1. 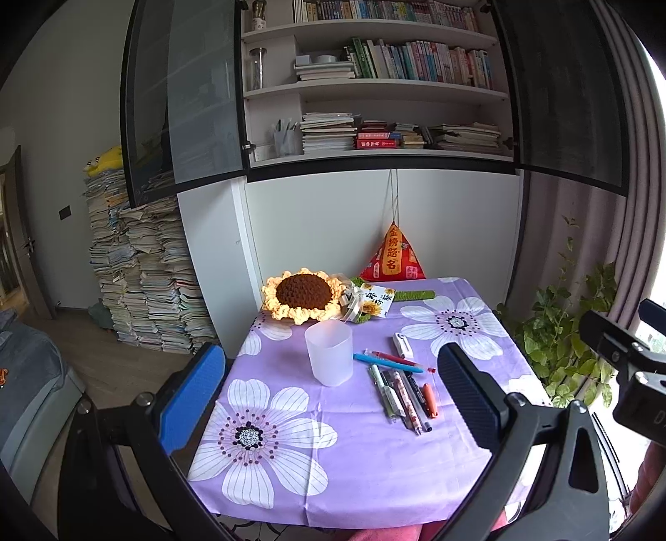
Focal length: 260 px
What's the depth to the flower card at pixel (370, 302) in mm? 596 mm
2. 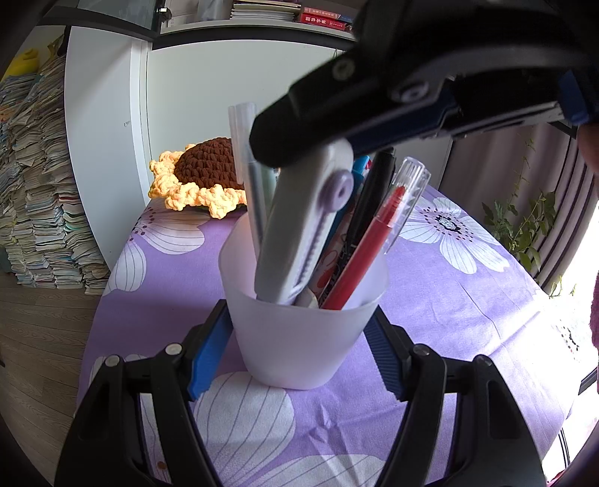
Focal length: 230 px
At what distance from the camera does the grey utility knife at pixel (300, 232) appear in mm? 61 mm
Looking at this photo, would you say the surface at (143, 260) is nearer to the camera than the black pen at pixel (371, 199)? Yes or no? No
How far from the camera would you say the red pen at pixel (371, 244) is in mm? 92 mm
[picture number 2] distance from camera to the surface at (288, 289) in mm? 74 mm
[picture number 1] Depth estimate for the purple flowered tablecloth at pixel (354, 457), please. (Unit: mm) 285 mm
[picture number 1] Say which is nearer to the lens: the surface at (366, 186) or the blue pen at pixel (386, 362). The blue pen at pixel (386, 362)
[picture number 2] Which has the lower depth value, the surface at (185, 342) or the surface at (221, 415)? The surface at (185, 342)
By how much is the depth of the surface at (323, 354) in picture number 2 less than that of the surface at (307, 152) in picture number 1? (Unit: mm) 728 mm
